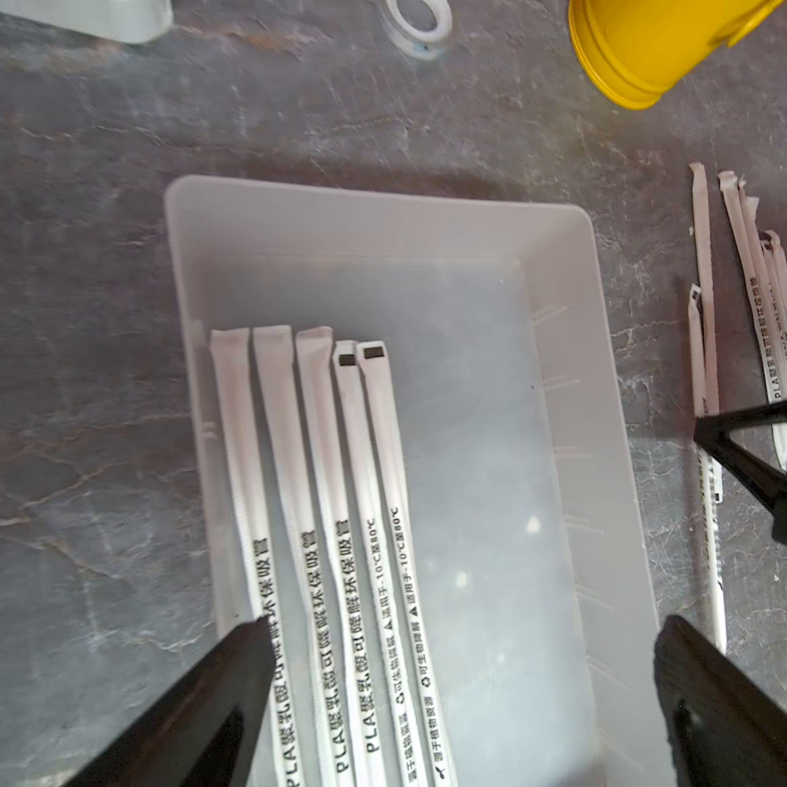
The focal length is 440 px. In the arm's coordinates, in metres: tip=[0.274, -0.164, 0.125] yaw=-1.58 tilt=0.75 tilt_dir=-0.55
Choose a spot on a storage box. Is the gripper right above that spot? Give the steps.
Storage box: at (462, 280)
Going straight down, the gripper lands at: (350, 552)
Offset right in the picture ≈ 0.057 m
Offset up in the picture ≈ 0.129 m
Picture right, in the arm's axes = (cos(yaw), sin(yaw)) = (cos(-1.58), sin(-1.58)) = (-0.009, -1.000)
Picture up, in the arm's axes = (-sin(yaw), cos(yaw)) = (1.000, -0.009)
Move = offset right * picture right + offset up * picture up = 0.057 * (-0.009, -1.000) + 0.129 * (1.000, -0.009) = (0.128, -0.058) m
Goal = tip + move = (0.274, -0.164) + (0.128, -0.058) = (0.402, -0.222) m
Distance to move = sqrt(0.128^2 + (-0.058)^2) = 0.141 m
Lined up (within 0.02 m)? 0.141 >= 0.02, so no
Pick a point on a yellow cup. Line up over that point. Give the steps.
Yellow cup: at (642, 42)
Going straight down, the gripper lands at: (350, 552)
Offset right in the picture ≈ 0.164 m
Offset up in the picture ≈ 0.281 m
Picture right, in the arm's axes = (cos(yaw), sin(yaw)) = (cos(-1.58), sin(-1.58)) = (-0.009, -1.000)
Picture up, in the arm's axes = (-sin(yaw), cos(yaw)) = (1.000, -0.009)
Move = offset right * picture right + offset up * picture up = 0.164 * (-0.009, -1.000) + 0.281 * (1.000, -0.009) = (0.280, -0.167) m
Goal = tip + move = (0.274, -0.164) + (0.280, -0.167) = (0.554, -0.331) m
Distance to move = sqrt(0.280^2 + (-0.167)^2) = 0.326 m
Lined up to begin with (within 0.02 m)? 0.326 >= 0.02, so no
